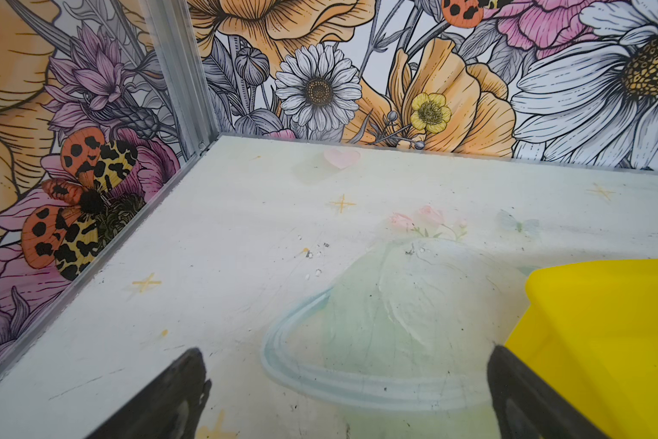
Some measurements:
Measured from the fingertips, the bin at (641, 309) is 8.8 inches away.
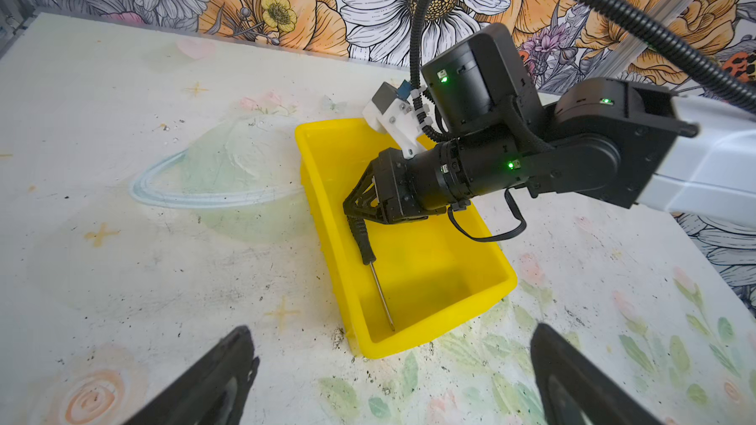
Measured from the fingertips, the bin at (332, 253) is 7.2 inches away.
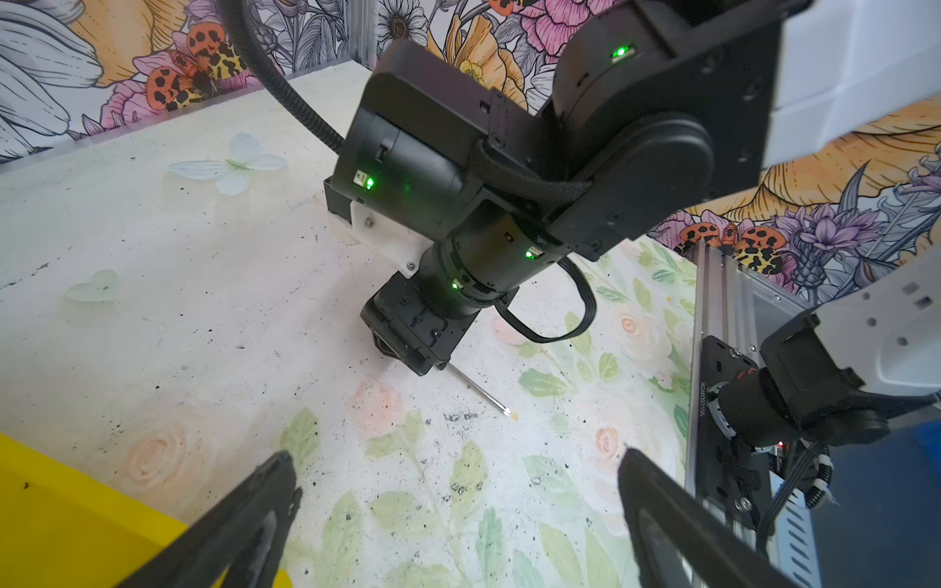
Measured from the fingertips, the screwdriver shaft at (479, 391) is 9.0 inches away.
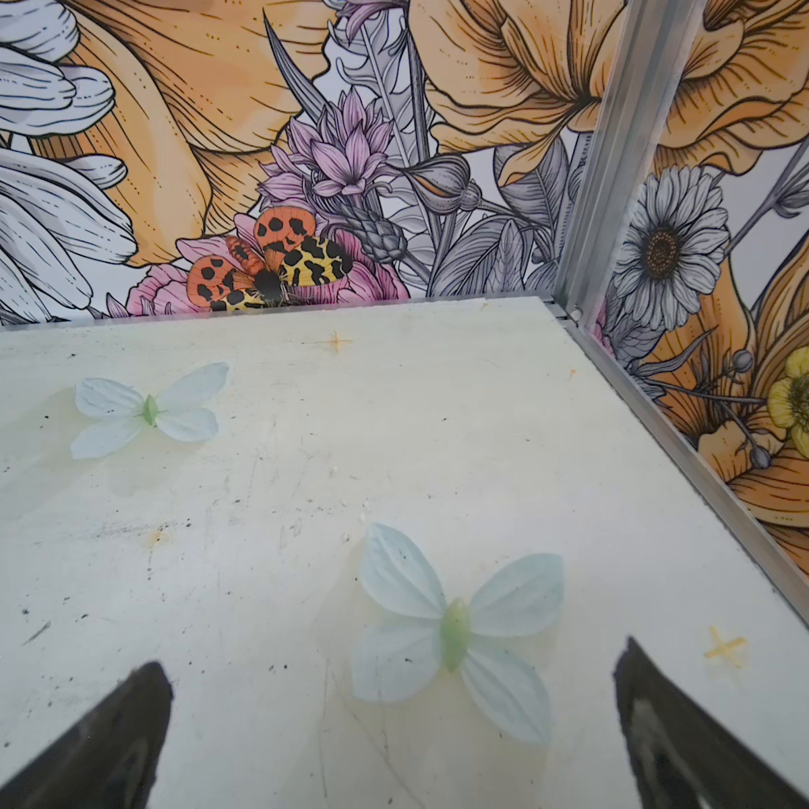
Measured from the fingertips, the printed butterfly is 4.9 inches away.
